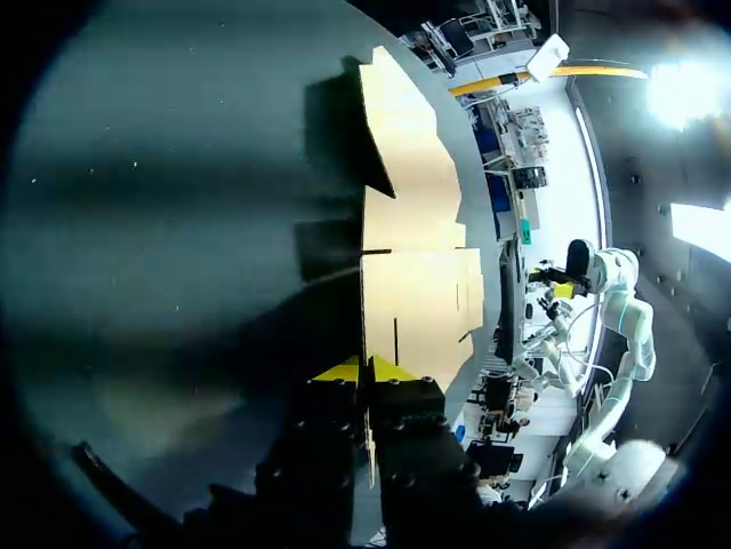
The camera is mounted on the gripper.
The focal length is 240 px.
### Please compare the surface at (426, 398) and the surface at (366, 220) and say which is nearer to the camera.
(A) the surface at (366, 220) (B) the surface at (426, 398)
(B)

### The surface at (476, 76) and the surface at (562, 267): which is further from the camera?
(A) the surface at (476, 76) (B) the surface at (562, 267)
(B)

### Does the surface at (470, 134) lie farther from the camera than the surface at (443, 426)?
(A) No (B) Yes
(B)

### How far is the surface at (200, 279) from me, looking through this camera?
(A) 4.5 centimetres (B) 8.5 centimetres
(B)

